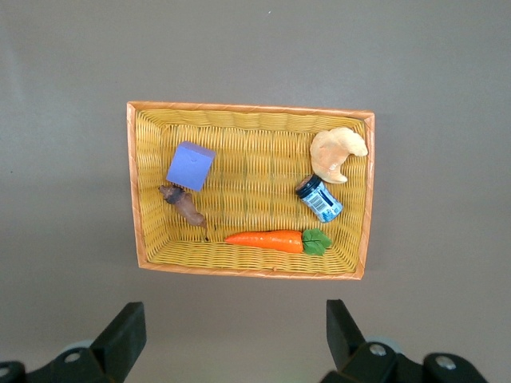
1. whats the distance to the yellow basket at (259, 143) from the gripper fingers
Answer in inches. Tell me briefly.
Looks like 16.3 inches.
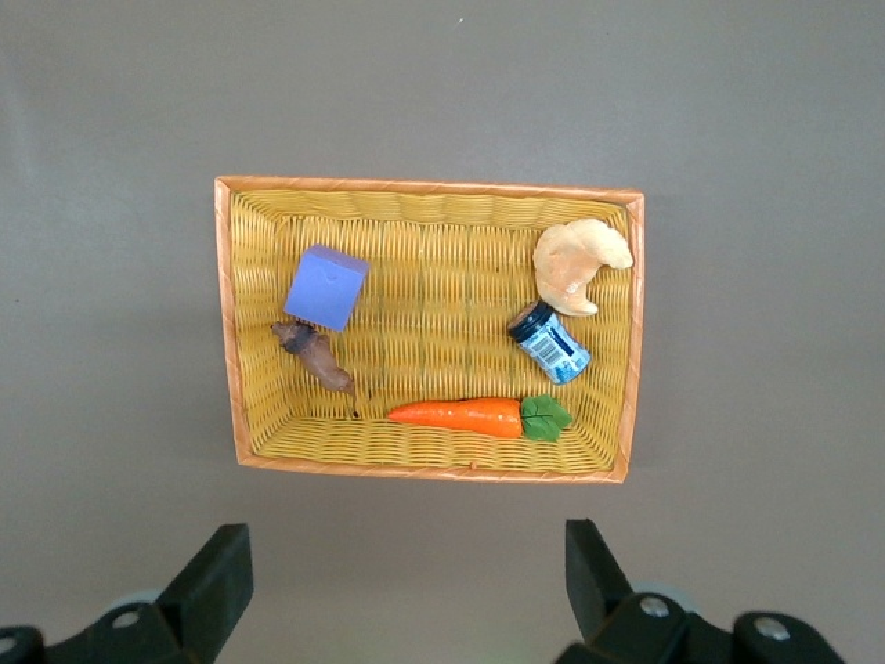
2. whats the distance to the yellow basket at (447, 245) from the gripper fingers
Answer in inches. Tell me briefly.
Looks like 16.3 inches.
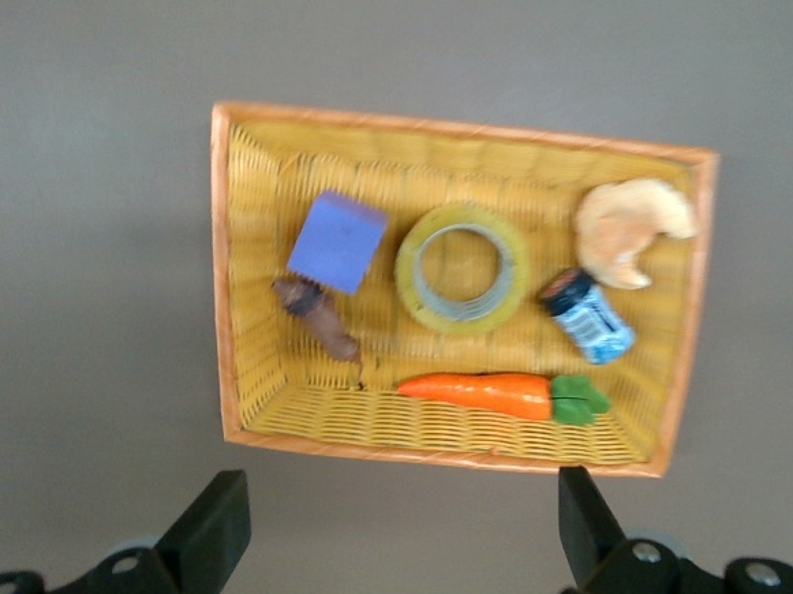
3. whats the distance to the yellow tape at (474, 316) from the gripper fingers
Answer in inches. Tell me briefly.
Looks like 11.8 inches.
